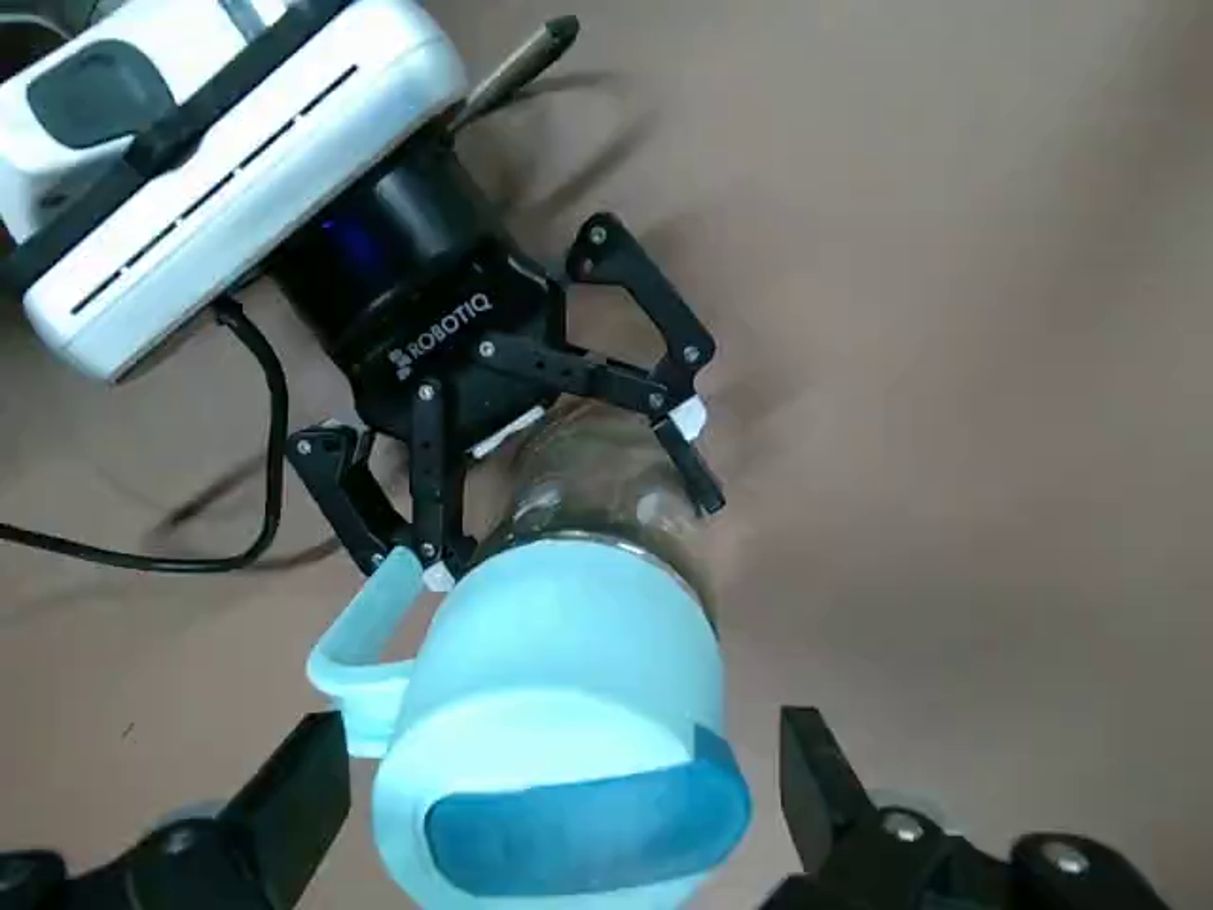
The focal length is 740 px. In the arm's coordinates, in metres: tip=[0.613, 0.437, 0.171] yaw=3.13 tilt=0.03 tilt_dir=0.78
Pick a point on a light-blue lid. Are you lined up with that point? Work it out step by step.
Light-blue lid: pixel (550, 759)
Going straight down, the gripper lands at: (568, 715)
Error right in the image ≈ 0.000 m
Error up in the image ≈ 0.011 m, ignoring height (the point only appears below the landing spot because of the viewpoint)
Image right, in the arm's axes = (cos(yaw), sin(yaw)) = (cos(3.13), sin(3.13)) = (-1.000, 0.012)
Image up, in the arm's axes = (-sin(yaw), cos(yaw)) = (-0.012, -1.000)
Move = error right × image right + error up × image up = 0.000 × (-1.000, 0.012) + 0.011 × (-0.012, -1.000) = (0.000, -0.011) m
New position = tip + move = (0.613, 0.437) + (0.000, -0.011) = (0.613, 0.426) m
Length of the move = √(0.000² + (-0.011)²) = 0.011 m
Lined up (within 0.02 m)? 0.011 < 0.02, so yes
